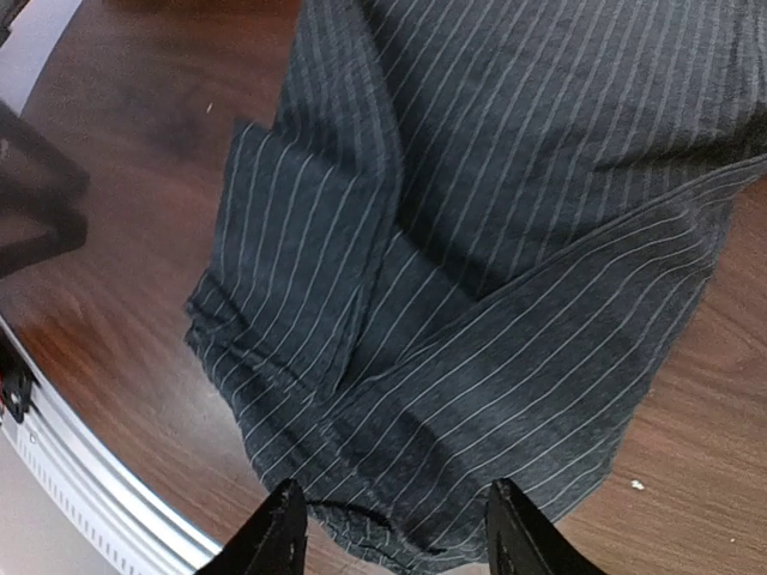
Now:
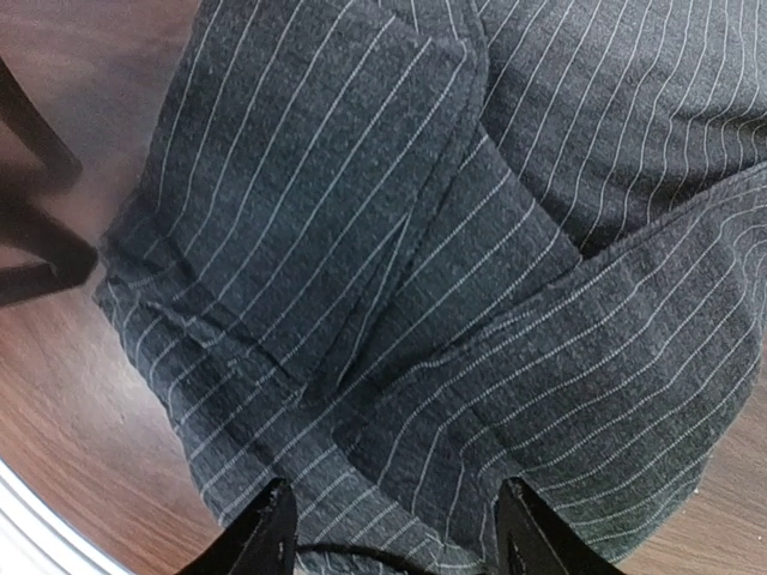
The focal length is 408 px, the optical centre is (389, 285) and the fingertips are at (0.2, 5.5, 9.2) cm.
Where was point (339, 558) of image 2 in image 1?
[340, 511]
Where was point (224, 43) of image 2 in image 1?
[242, 190]
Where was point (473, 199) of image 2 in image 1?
[394, 274]
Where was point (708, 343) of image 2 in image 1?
[588, 361]
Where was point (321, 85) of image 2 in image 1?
[299, 214]
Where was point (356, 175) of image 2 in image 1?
[328, 263]
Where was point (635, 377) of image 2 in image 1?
[518, 387]
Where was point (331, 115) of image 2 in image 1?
[307, 230]
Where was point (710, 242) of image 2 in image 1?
[586, 283]
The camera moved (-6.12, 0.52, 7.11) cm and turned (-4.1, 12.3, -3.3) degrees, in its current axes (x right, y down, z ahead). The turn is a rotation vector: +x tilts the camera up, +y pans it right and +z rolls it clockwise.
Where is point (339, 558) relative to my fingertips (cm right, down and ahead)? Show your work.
Same point in image 1: (340, 511)
Lens distortion: significant, but it mostly cancels in the depth
With the camera's turn undone = (340, 511) rotated by (4.1, -12.3, 3.3) degrees = (238, 479)
Shift in x = 238 - 339 = -101 px
Pixels from centre = 238 - 389 = -151 px
Depth = (focal length * move right - pixels from centre * move ahead) / shift = (408 * (-6.12) - (-151) * 7.11) / (-101) = (-2496.96 - (-1073.61)) / (-101) = -1423.35 / (-101) = 14.1 cm
Right of the camera: about -2.1 cm
Down from the camera: about 11.3 cm
Offset = (right, down, depth) - fingertips = (-2.1, 11.3, 14.1) - (0.2, 5.5, 9.2) = (-2.3, 5.8, 4.9) cm
Is that point where the fingertips would close? no
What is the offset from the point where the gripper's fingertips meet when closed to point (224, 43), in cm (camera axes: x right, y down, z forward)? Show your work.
Same point in image 1: (242, 190)
Lens distortion: too large to triangulate
Estimated depth: about 9.9 cm
Right of the camera: about -4.9 cm
Down from the camera: about -7.1 cm
Offset = (right, down, depth) - fingertips = (-4.9, -7.1, 9.9) - (0.2, 5.5, 9.2) = (-5.1, -12.6, 0.7) cm
Is that point where the fingertips would close? no
